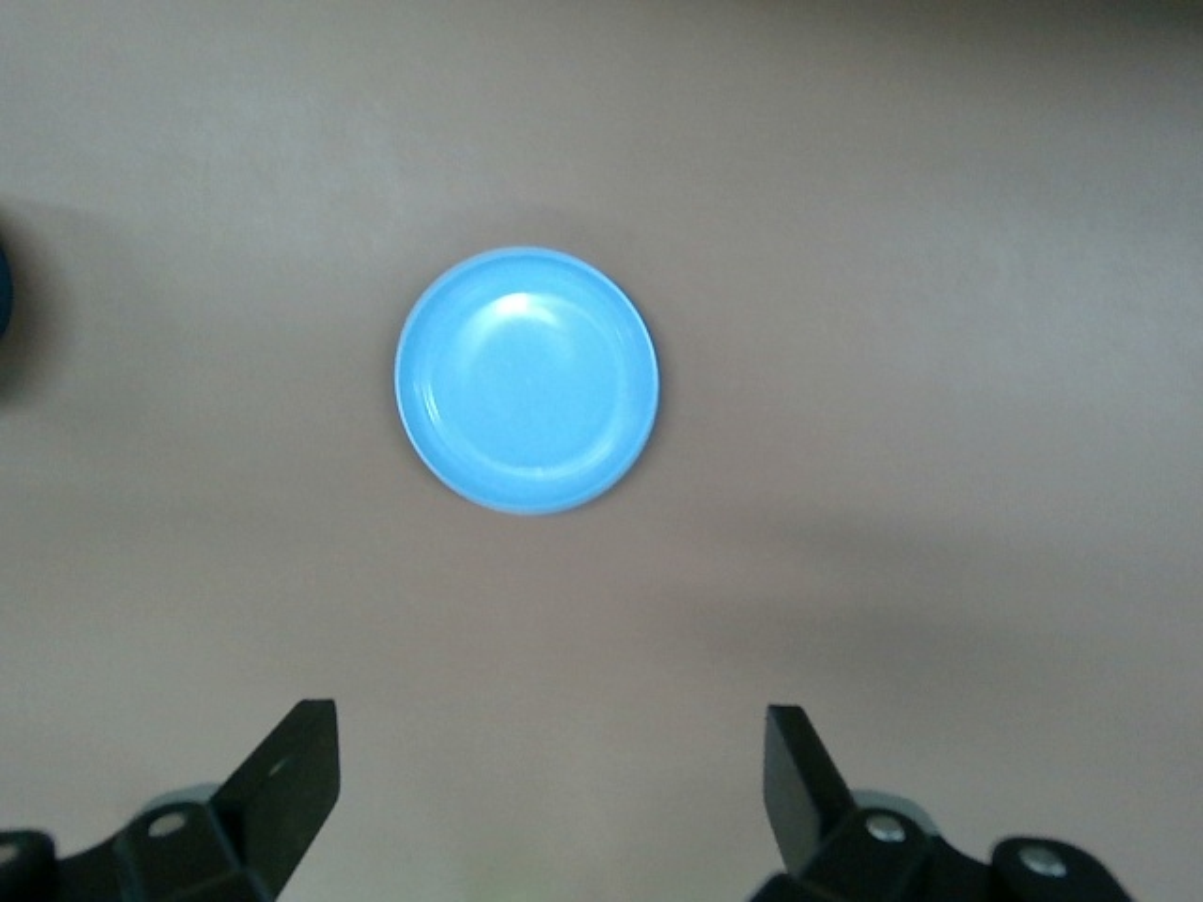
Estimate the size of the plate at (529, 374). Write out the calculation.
True size ~ 20.1 cm
Opposite edges: (527, 248), (527, 513)
Apparent size = 513 - 248 = 265 px
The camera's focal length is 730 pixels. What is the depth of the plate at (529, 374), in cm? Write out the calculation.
Depth = focal length * true size / apparent size = 730 * 20.1 / 265 = 55.4 cm
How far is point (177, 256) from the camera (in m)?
0.556
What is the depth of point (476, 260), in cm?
53.5
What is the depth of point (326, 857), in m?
0.641
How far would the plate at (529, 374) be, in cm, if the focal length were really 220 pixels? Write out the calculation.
Depth = focal length * true size / apparent size = 220 * 20.1 / 265 = 16.7 cm
